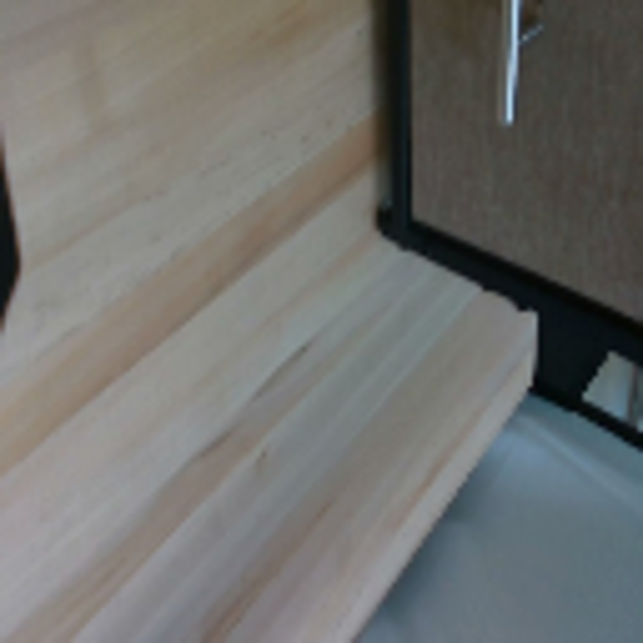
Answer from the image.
Comparing the table boards seen at <253, 404> with the silver handle seen at <514, 57>, the object at greater depth is the table boards.
The estimated distance from the table boards seen at <253, 404> to the spot at <288, 489> is 8 cm.
The depth of the spot at <288, 489> is 53 cm.
Along the camera's viewing axis, the spot at <293, 545> is 55 cm out.
